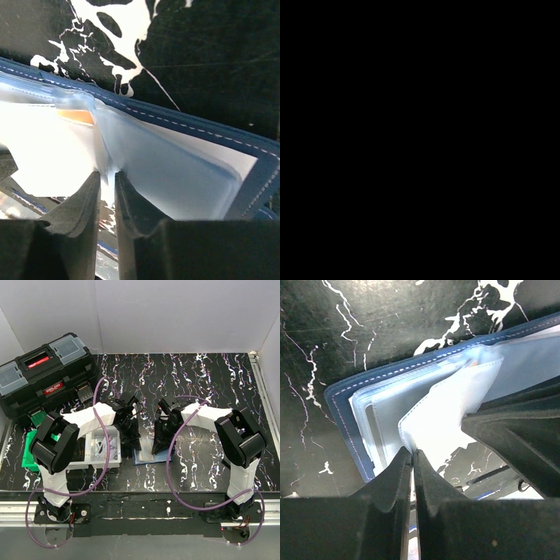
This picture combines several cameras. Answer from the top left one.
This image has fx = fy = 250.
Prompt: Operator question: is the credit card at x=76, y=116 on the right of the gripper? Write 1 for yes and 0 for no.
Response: 0

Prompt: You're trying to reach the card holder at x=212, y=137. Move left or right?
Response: right

